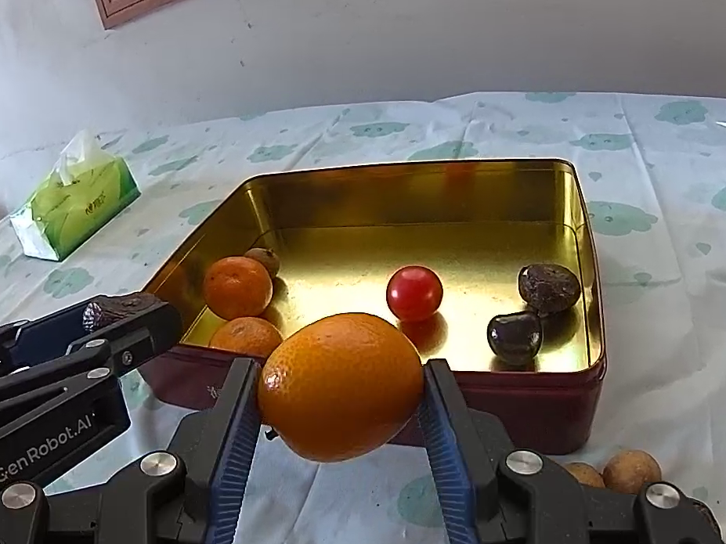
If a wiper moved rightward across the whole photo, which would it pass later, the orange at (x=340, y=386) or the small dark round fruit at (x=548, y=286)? the small dark round fruit
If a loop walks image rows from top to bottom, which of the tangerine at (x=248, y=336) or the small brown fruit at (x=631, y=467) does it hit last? the small brown fruit
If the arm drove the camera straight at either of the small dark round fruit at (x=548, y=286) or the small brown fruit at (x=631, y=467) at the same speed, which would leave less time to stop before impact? the small brown fruit
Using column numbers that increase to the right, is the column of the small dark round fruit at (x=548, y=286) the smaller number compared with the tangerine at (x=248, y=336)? no
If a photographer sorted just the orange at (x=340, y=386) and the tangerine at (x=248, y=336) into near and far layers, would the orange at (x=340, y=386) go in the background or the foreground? the foreground
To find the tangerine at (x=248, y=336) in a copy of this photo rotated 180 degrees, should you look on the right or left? right
